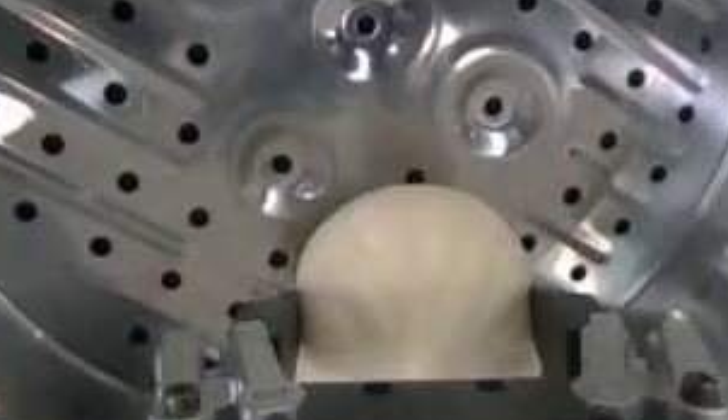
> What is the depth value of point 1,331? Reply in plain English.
Seen from the camera, point 1,331 lies at a depth of 0.242 metres.
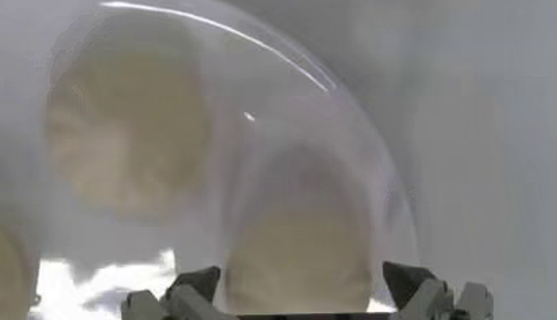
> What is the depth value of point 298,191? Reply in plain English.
Seen from the camera, point 298,191 lies at a depth of 0.267 metres.
